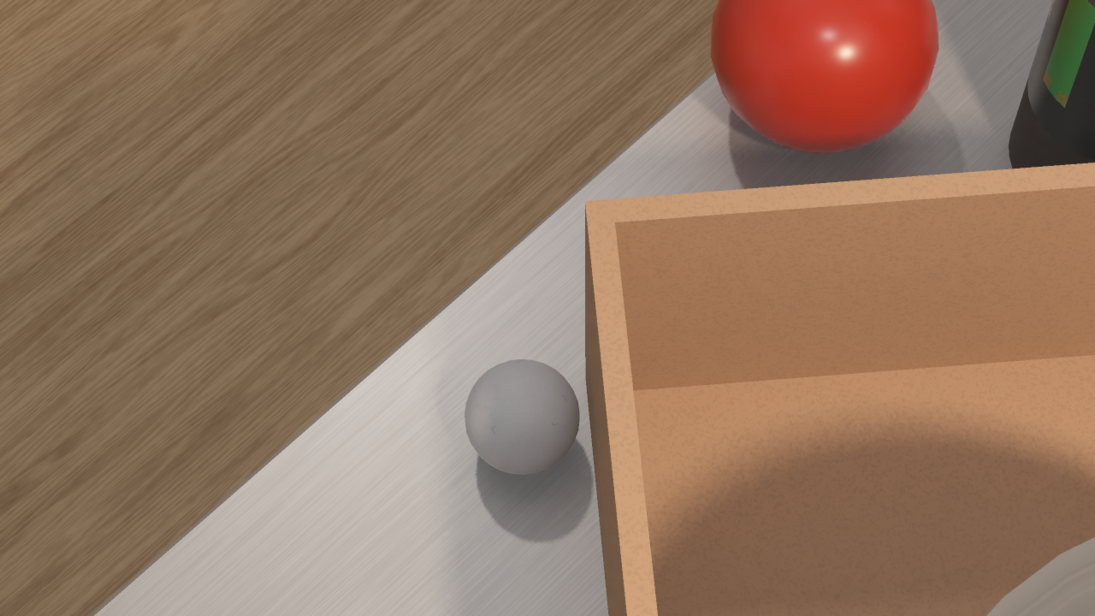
Question: What's the z-distance of the ball @ (x=522, y=417) from the camera?
Answer: 0.703 metres

Question: distance from camera to the point at (x=1083, y=54)?
Answer: 0.705 metres

Question: Is the point at (x=959, y=196) less than 0.9 metres away from where the picture was taken?
Answer: yes

Question: The point at (x=1037, y=127) vs the point at (x=680, y=195), which is nearer the lens?
Answer: the point at (x=680, y=195)

Question: Which object has the greater depth, the point at (x=792, y=239) or the point at (x=949, y=163)?
Answer: the point at (x=949, y=163)

